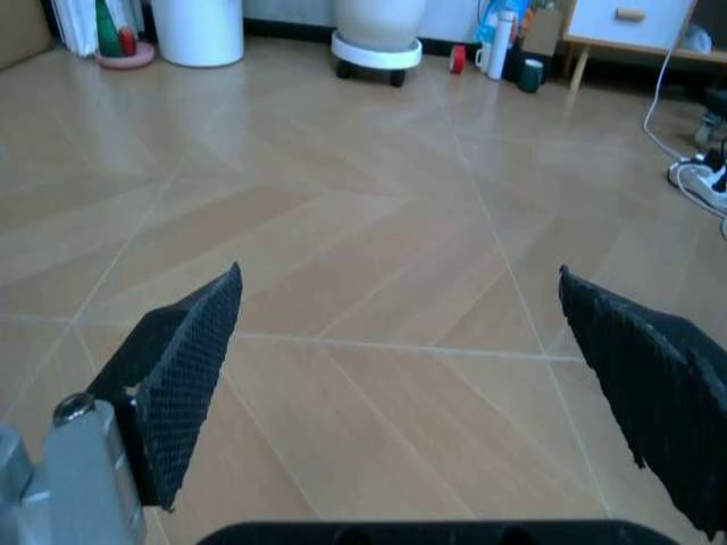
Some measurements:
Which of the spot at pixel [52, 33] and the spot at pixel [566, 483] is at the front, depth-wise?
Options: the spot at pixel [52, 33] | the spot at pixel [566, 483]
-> the spot at pixel [566, 483]
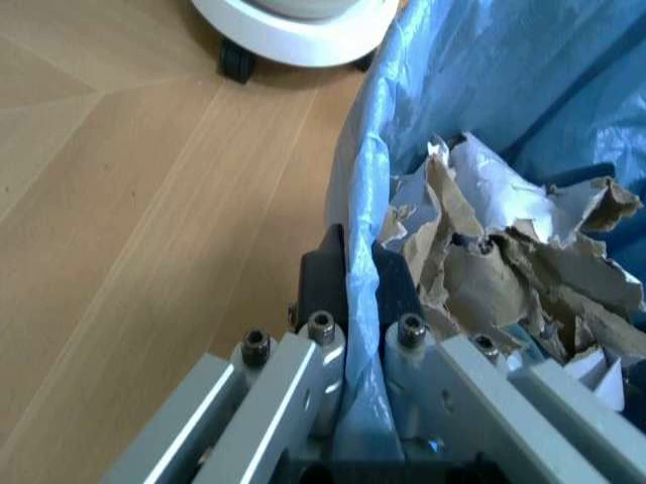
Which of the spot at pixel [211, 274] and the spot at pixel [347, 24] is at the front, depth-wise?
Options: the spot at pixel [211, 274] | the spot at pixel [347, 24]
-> the spot at pixel [211, 274]
